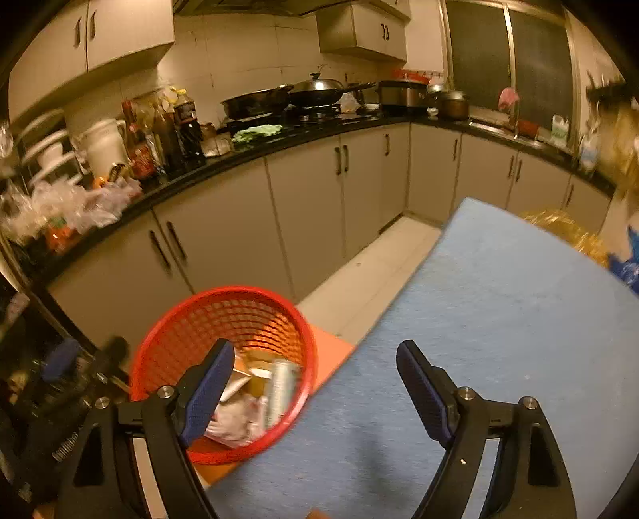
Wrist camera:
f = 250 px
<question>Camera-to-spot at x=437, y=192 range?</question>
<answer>It's about 146.2 centimetres away.</answer>
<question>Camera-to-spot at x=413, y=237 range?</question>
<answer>It's about 157.1 centimetres away.</answer>
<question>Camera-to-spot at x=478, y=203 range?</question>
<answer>It's about 40.9 centimetres away.</answer>
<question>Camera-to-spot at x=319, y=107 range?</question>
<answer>It's about 105.9 centimetres away.</answer>
